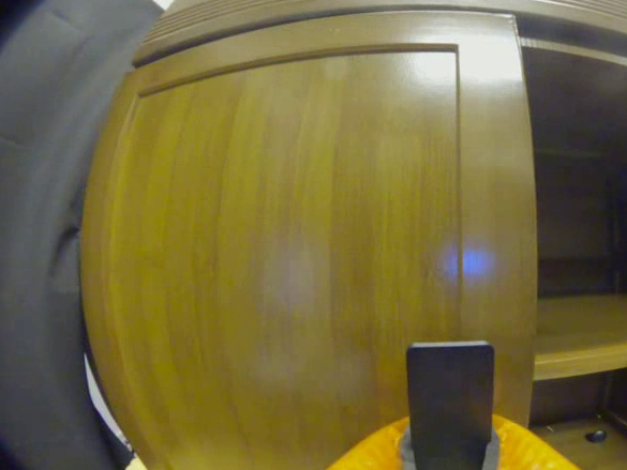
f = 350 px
(1) I need the actual distance from the surface at <247, 397> to the surface at <343, 202>, not the on-screen one. Give it in cm.
Solution: 12.6 centimeters
(2) Can you tell how far the surface at <275, 355> is from the camera in cm?
Solution: 16.2 centimeters
(3) Depth of the surface at <278, 422> from the viewer in cm?
Solution: 15.9 centimeters
